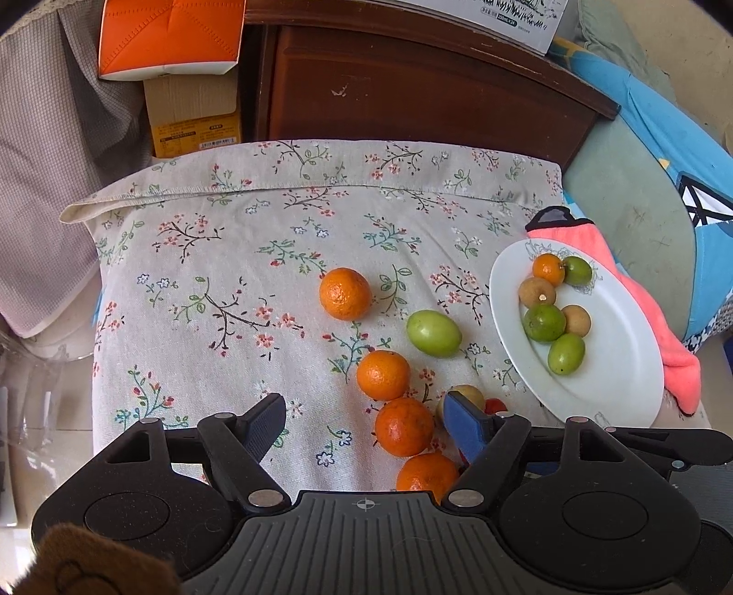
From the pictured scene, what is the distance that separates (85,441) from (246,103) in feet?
1.85

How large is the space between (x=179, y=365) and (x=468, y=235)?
0.854ft

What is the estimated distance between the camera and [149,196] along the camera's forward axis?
240 mm

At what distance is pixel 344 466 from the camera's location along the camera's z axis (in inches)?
6.64

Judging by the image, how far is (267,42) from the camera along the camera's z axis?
0.22m

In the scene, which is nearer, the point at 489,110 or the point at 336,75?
the point at 336,75

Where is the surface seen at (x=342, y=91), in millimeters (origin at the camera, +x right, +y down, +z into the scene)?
(-24, -215, 275)

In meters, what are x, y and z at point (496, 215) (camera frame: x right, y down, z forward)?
(0.142, -0.111, 0.346)

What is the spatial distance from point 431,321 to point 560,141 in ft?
1.28

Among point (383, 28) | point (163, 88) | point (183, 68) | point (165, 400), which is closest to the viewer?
point (165, 400)

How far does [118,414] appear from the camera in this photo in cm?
15.2

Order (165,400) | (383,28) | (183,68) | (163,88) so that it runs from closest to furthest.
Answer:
(165,400) < (383,28) < (183,68) < (163,88)

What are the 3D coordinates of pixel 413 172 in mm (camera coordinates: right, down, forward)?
(46, -145, 321)

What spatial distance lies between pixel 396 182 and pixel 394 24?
15.9cm

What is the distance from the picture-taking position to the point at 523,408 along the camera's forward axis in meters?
0.21

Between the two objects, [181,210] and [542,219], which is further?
[542,219]

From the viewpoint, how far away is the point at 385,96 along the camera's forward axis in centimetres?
28.9

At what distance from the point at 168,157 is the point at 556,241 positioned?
1.650ft

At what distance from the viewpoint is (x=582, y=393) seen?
21.9 centimetres

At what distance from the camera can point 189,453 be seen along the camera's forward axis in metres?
0.08

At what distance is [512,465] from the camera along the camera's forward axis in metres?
0.07

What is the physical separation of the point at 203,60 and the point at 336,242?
0.871ft
